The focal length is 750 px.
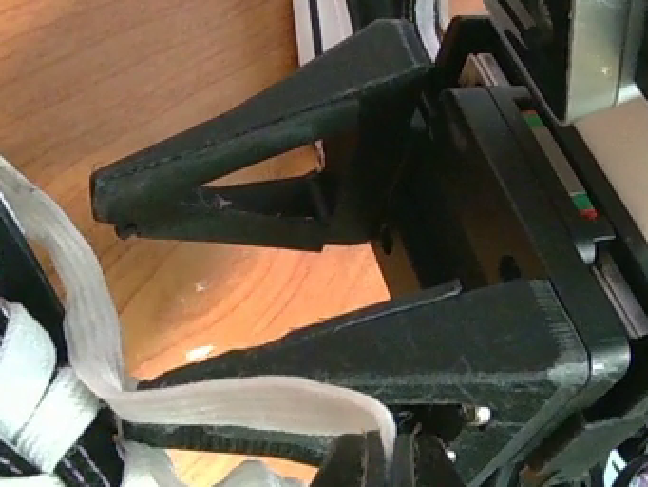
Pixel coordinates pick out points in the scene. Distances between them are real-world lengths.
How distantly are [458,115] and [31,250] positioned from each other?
9.4cm

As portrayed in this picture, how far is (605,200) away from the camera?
0.15 m

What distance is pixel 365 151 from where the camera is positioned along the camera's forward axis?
17.8cm

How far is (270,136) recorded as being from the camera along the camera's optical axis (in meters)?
0.16

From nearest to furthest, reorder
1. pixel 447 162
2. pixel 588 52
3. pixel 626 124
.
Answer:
1. pixel 588 52
2. pixel 626 124
3. pixel 447 162

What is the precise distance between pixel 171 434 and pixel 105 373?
1.7 centimetres

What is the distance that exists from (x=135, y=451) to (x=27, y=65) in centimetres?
11.0

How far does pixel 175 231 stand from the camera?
18.2 cm

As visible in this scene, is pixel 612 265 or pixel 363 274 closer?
pixel 612 265

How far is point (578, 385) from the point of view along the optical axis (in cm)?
12.6

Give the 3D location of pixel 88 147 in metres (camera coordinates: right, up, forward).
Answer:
(-0.064, 0.026, 0.206)

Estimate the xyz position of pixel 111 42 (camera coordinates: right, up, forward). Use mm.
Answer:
(-61, 58, 216)

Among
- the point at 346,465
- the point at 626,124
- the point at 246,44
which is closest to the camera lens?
the point at 346,465

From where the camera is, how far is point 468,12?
0.38m

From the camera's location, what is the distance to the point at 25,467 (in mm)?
131

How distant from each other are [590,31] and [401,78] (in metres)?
0.06

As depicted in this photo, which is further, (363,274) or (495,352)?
(363,274)

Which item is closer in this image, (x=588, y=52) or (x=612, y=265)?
(x=588, y=52)

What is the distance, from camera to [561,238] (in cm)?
14.0

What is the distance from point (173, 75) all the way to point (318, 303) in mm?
93

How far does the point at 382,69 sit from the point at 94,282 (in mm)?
79

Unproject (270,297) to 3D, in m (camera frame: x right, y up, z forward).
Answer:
(-0.017, -0.018, 0.252)

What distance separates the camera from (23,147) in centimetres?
19.2
